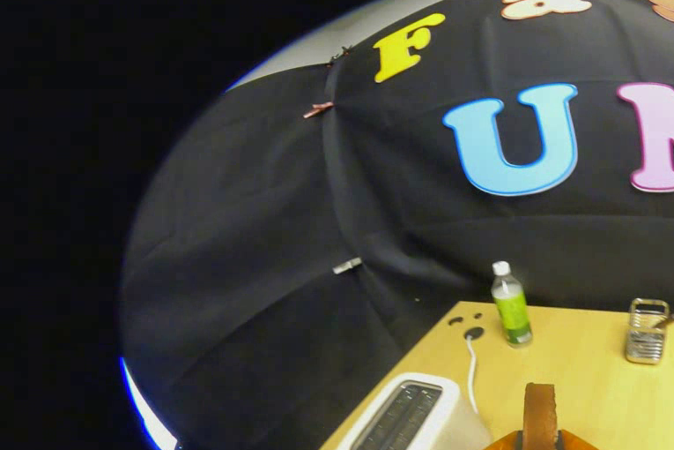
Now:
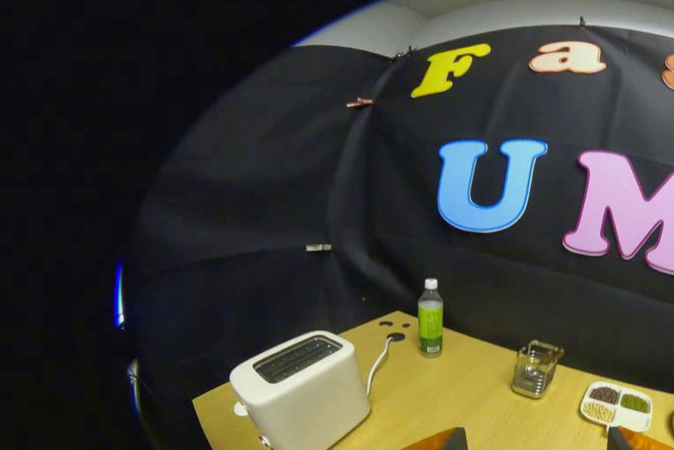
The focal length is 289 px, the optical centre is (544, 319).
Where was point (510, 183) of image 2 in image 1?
[547, 132]
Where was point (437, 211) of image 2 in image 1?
[470, 183]
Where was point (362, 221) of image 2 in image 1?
[382, 219]
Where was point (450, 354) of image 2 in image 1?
[542, 335]
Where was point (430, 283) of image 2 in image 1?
[500, 268]
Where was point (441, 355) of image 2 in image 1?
[533, 340]
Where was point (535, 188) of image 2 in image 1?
[579, 132]
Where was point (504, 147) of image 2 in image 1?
[523, 98]
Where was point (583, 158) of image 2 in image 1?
[623, 92]
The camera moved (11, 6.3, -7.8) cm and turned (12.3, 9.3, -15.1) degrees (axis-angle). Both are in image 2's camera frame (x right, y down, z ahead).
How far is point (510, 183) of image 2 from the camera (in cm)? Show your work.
Match in image 1: (547, 132)
Lens distortion: too large to triangulate
Depth by eye ≈ 67.2 cm
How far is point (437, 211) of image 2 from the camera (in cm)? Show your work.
Match in image 1: (470, 183)
Lens distortion: too large to triangulate
Depth by eye ≈ 76.2 cm
